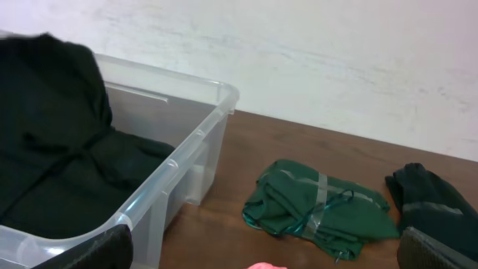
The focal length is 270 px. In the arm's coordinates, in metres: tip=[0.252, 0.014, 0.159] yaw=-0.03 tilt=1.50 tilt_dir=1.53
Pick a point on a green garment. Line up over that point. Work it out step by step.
Green garment: at (321, 210)
Going straight down, the gripper lands: below the picture
Gap right in the picture ≈ 0.083 m
Gap up in the picture ≈ 0.176 m
Picture right, in the arm's axes = (cos(yaw), sin(yaw)) = (cos(-0.03), sin(-0.03)) = (1.000, -0.030)
Picture up, in the arm's axes = (-sin(yaw), cos(yaw)) = (0.030, 1.000)
Move = gap right × picture right + gap up × picture up = 0.083 × (1.000, -0.030) + 0.176 × (0.030, 1.000) = (0.088, 0.174) m
Target = tip + move = (0.252, 0.014) + (0.088, 0.174) = (0.340, 0.188) m
Length of the move = √(0.088² + 0.174²) = 0.195 m
Lined up to begin with (within 0.02 m)? 0.195 ≥ 0.02, so no
